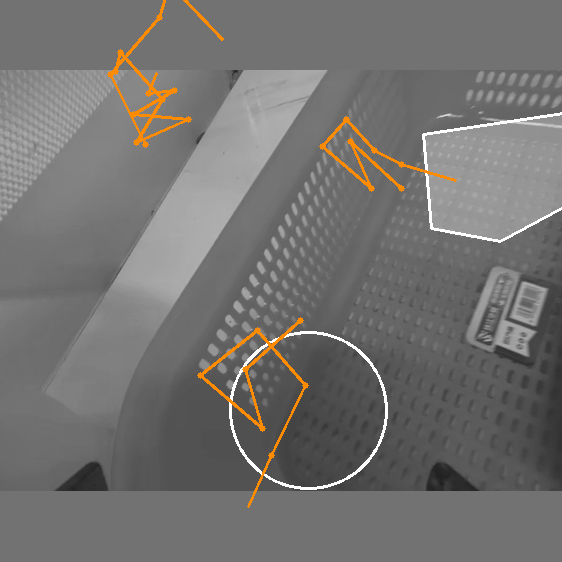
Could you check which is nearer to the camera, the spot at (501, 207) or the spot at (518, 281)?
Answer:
spot at (518, 281)
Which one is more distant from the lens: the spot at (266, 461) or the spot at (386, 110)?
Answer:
spot at (386, 110)
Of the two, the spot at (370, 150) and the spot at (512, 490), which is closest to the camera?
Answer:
spot at (512, 490)
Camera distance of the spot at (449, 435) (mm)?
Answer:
172
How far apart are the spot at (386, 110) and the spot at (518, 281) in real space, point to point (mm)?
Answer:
144
